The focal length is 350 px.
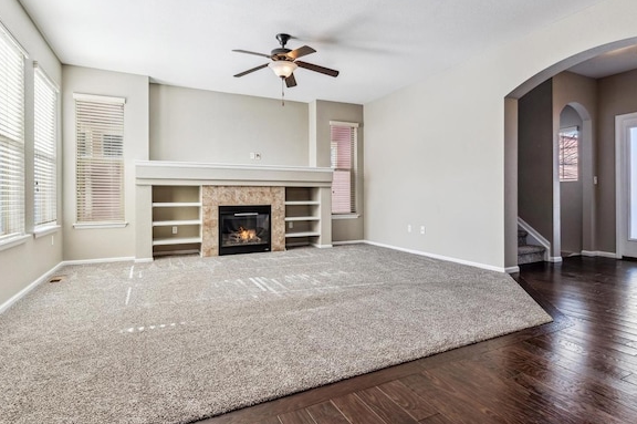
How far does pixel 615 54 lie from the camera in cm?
510

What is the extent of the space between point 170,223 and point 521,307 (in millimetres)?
5012

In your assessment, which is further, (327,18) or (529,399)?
(327,18)

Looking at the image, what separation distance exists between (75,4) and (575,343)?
5.47 m

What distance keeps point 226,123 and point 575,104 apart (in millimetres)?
6254

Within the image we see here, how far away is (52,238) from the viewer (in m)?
4.81

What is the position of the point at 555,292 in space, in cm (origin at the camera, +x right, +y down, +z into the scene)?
(256, 87, 380)

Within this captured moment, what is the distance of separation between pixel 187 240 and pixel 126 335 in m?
3.59

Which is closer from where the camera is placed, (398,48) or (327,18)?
(327,18)

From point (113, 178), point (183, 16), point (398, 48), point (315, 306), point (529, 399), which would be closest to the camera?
point (529, 399)

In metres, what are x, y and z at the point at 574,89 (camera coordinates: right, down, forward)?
(4.34, -2.08, 5.92)

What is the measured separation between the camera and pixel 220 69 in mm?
5541

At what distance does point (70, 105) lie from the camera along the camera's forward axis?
536 centimetres

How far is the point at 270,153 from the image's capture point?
283 inches

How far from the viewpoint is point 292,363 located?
2.14m

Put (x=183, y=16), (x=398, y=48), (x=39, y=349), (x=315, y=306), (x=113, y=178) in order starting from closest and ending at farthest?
(x=39, y=349) → (x=315, y=306) → (x=183, y=16) → (x=398, y=48) → (x=113, y=178)

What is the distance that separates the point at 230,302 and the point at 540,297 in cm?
312

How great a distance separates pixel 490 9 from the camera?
371cm

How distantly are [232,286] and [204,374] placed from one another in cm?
207

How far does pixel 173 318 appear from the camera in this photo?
2.98 metres

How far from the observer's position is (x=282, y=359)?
2199 mm

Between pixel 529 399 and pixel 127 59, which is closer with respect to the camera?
pixel 529 399

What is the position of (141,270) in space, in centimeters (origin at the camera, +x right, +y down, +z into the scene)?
(-248, 82, 496)
